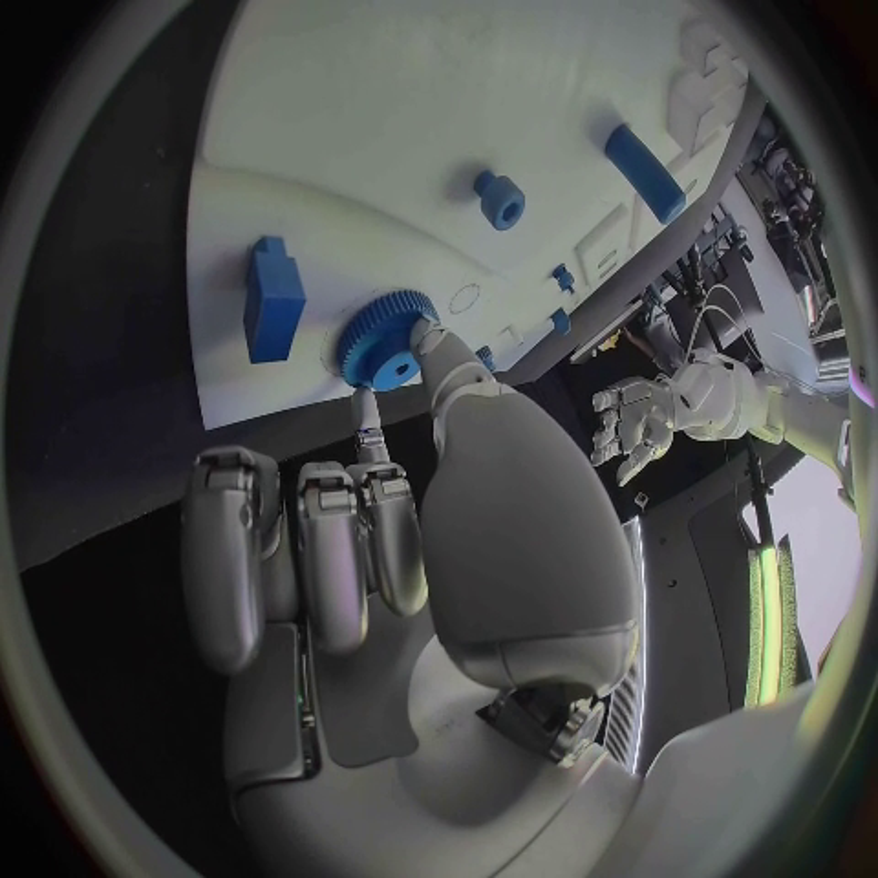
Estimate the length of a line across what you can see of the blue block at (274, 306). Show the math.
Actual size ≈ 3.1 cm
Edge pixels: (274, 236), (274, 361)
Size in pixels = 361 − 236 = 125 px
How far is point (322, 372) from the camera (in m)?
0.129
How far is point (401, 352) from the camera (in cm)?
12.1
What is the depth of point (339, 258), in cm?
7.7
